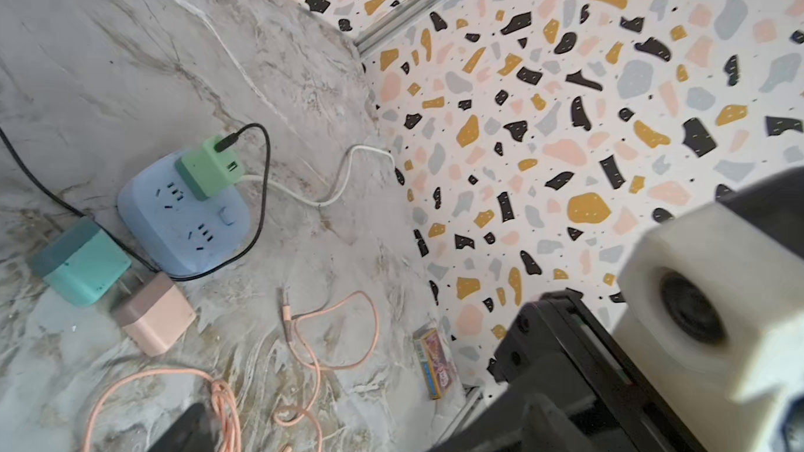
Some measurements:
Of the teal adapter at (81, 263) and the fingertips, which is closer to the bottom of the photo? the fingertips
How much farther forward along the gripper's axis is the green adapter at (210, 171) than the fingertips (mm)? 242 mm
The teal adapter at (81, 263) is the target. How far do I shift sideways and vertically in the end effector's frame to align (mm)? left by 188 mm / down by 69 mm
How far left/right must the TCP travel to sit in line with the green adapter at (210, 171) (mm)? left by 127 mm
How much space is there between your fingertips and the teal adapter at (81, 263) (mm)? 254 mm
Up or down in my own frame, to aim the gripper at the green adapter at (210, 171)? down
